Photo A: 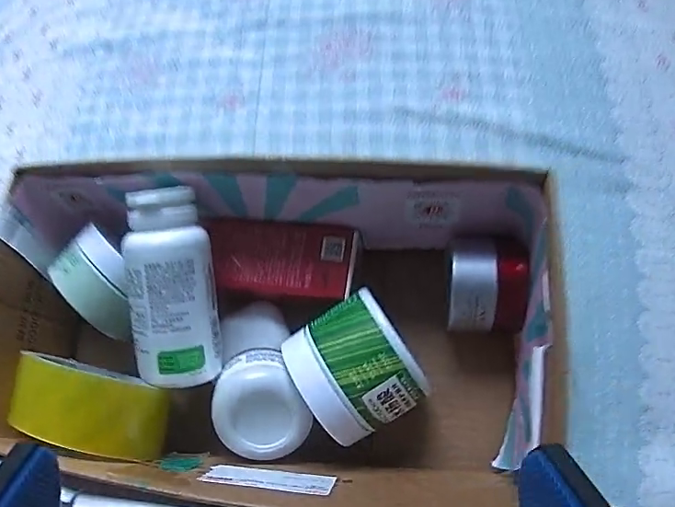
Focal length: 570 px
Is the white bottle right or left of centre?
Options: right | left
left
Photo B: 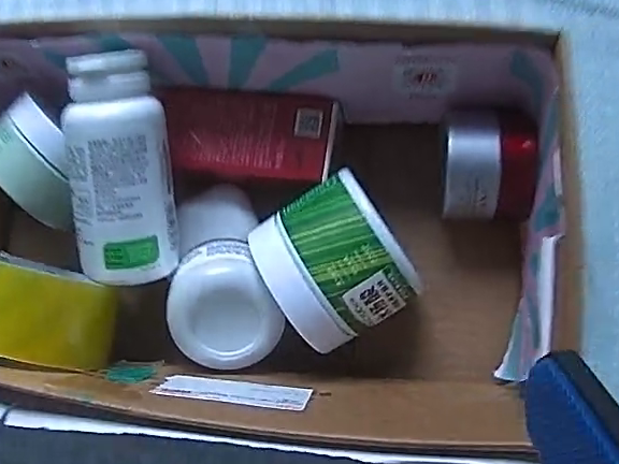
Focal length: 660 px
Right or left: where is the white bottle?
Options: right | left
left
